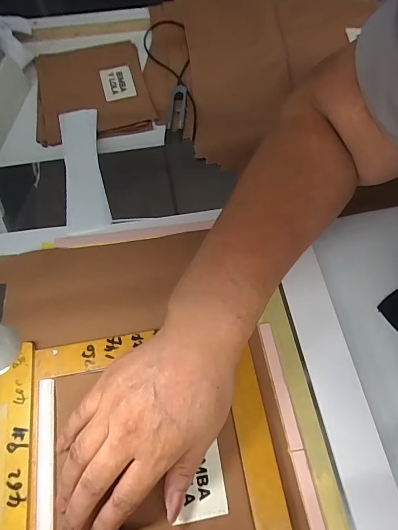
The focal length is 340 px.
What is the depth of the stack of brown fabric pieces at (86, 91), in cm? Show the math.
Endpoints: (36, 135), (153, 107)
Actual span ≈ 16.0 cm
Apparent span = √((153 − 36)² + (135 − 107)²) = 120 px
Depth = focal length × actual span ÷ apparent span = 340 × 16.0 ÷ 120 = 45.3 cm
